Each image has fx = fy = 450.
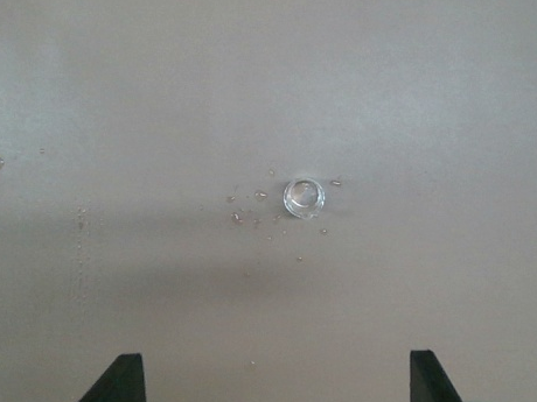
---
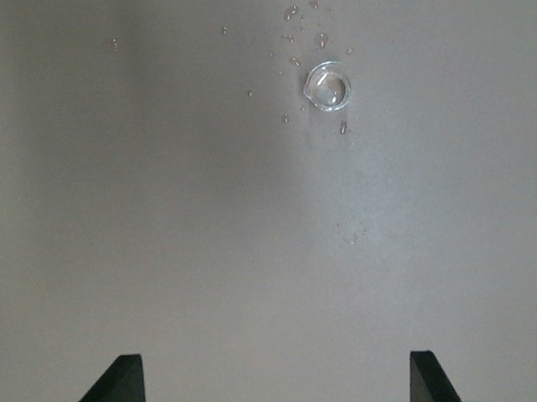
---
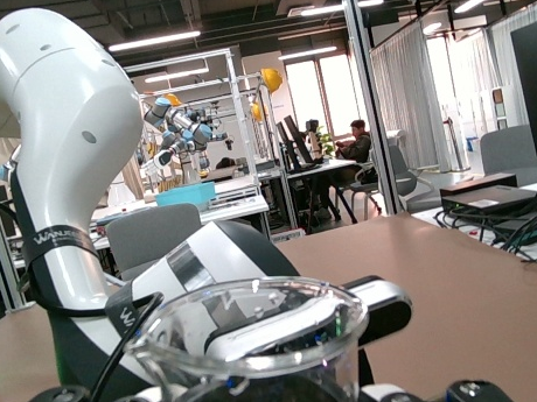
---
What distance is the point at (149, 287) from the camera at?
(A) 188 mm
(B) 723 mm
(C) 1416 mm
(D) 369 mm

(D)

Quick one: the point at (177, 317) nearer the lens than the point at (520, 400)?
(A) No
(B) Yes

(B)

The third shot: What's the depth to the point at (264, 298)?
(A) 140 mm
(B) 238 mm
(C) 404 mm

(A)

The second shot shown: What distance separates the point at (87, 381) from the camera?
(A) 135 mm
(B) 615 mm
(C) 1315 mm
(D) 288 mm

(B)

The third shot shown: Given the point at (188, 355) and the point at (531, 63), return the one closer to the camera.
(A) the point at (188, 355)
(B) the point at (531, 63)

(A)

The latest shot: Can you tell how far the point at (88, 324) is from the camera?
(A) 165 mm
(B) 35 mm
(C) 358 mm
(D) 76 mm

(C)

